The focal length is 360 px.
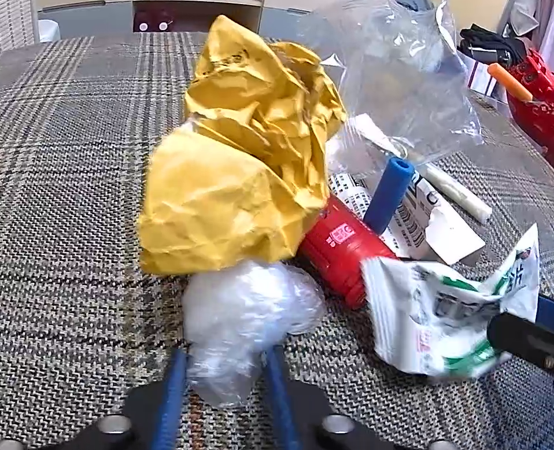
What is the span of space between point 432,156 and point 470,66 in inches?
67.31

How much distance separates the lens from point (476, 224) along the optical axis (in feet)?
0.767

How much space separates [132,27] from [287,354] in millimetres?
1469

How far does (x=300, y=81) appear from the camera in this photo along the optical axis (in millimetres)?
122

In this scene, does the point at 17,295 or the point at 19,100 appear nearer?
the point at 17,295

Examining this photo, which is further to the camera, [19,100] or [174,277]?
[19,100]

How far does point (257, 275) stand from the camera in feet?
0.350

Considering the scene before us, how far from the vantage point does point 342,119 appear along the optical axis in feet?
0.452

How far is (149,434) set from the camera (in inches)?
2.63

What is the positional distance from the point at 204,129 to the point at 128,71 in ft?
0.785

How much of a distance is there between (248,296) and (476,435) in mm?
126

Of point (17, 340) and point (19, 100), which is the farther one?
point (19, 100)

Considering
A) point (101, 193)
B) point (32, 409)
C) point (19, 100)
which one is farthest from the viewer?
point (19, 100)

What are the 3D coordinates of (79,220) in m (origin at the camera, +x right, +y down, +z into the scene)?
(-0.096, -0.004, 0.155)

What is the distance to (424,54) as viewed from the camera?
0.390 feet

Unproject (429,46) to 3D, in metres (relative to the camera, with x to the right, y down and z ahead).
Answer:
(0.060, -0.069, 0.115)

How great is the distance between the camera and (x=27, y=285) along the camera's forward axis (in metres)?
0.124

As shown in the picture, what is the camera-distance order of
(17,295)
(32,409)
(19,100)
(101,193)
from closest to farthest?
(32,409) → (17,295) → (101,193) → (19,100)

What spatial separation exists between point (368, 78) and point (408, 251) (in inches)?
3.39

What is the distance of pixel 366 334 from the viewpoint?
148 millimetres

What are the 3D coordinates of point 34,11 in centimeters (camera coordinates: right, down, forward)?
(-62.2, -62.0, 67.6)

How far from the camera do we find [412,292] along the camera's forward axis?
12.8 centimetres

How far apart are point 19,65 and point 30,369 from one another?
0.344 meters
